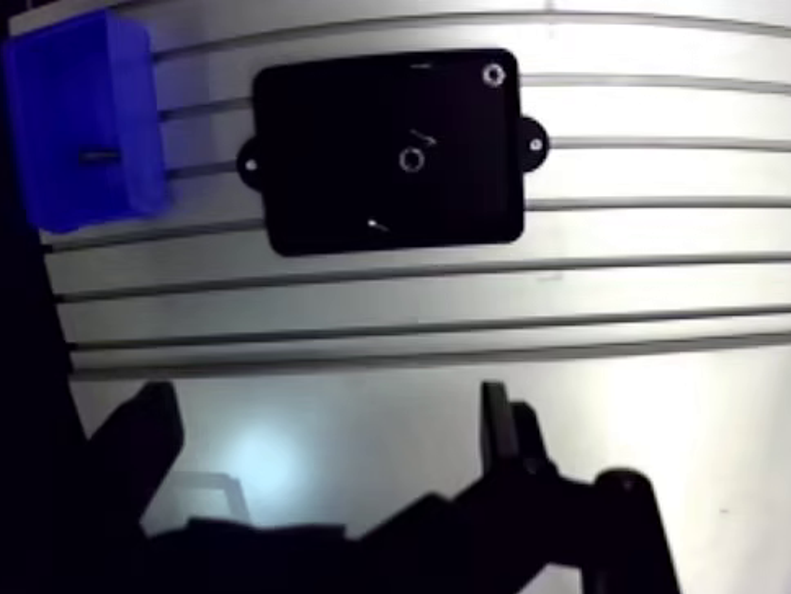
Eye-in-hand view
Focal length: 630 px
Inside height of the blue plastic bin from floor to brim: 0.072 m
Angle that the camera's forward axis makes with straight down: 18 deg
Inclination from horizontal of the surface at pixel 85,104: 5 deg
